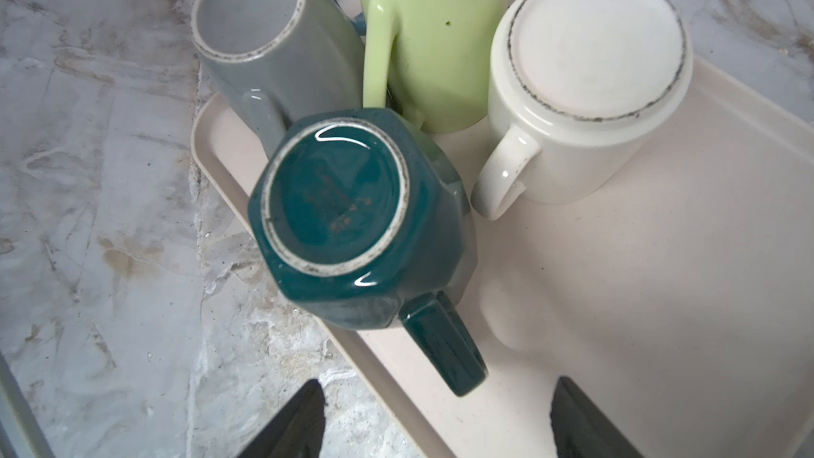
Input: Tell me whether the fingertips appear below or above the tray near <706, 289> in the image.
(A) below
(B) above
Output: A
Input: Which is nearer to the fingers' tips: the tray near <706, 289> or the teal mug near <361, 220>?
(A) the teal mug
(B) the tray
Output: A
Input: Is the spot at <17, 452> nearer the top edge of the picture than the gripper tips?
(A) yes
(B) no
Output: B
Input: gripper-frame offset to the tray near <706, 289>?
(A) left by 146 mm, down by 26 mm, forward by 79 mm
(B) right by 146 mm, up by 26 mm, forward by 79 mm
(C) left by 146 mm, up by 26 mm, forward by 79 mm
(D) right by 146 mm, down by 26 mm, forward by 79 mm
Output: D
